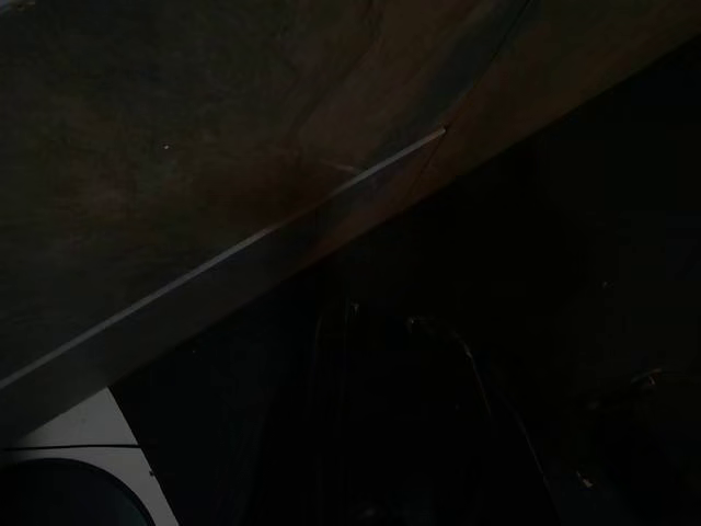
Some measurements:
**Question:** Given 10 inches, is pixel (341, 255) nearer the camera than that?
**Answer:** No

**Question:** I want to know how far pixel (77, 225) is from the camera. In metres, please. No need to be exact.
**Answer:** Around 0.19 metres

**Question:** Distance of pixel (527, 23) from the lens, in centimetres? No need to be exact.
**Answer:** Around 28 centimetres

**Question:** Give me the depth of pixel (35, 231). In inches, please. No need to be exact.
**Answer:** Around 7 inches

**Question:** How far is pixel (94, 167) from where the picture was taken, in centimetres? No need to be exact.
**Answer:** Around 16 centimetres

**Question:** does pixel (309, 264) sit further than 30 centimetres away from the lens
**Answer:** Yes

